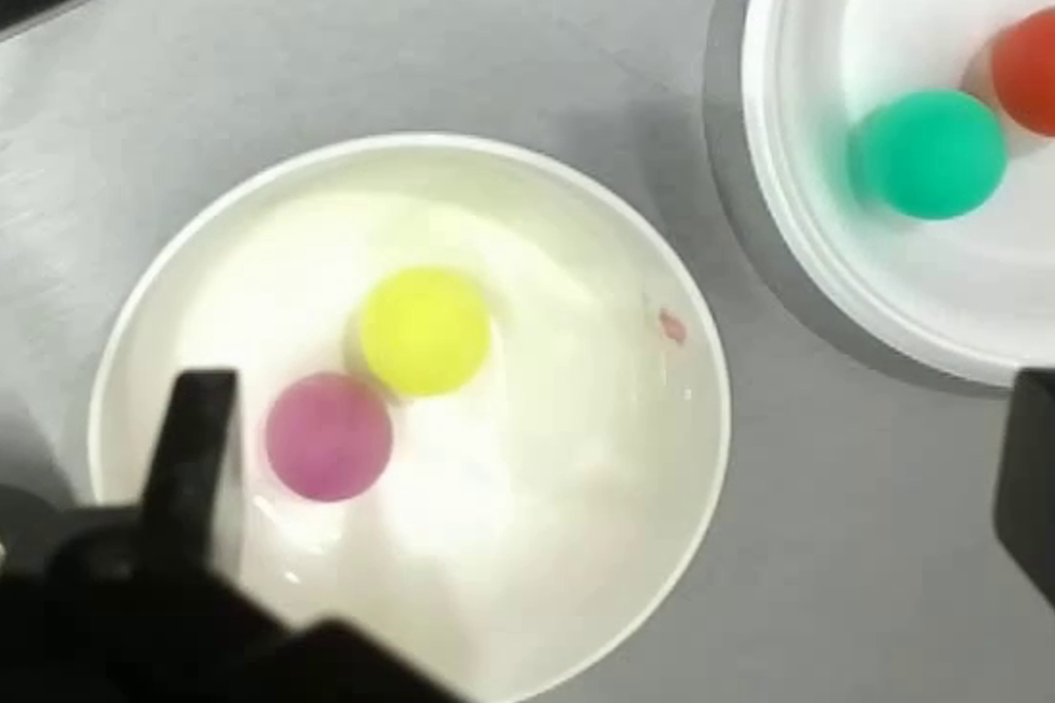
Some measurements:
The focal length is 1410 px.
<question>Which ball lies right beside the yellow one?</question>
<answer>the pinkish-purple ball</answer>
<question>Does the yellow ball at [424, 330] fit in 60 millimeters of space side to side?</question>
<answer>yep</answer>
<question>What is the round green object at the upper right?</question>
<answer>It is a green ball.</answer>
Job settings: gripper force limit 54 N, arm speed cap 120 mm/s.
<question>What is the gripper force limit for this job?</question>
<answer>54 N</answer>
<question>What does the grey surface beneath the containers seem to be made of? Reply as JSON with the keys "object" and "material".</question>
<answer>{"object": "grey surface", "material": "metal"}</answer>
